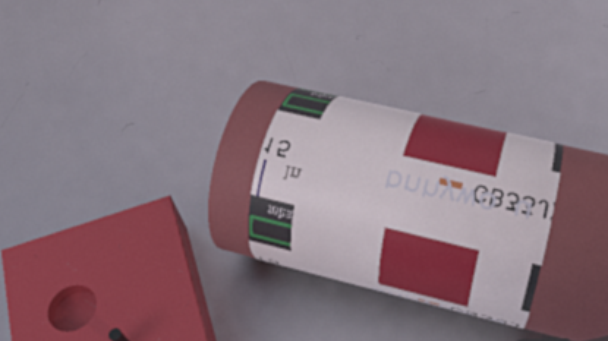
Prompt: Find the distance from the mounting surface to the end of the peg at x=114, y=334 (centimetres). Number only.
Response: 1.2

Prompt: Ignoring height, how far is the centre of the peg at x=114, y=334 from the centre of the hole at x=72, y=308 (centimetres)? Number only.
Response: 2.5

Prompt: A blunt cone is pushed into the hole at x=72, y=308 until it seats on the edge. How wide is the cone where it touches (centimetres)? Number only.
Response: 1.7

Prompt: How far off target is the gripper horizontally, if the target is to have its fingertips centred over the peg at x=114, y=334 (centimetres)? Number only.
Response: 9.7

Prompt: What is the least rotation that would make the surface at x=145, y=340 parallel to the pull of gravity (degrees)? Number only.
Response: 90

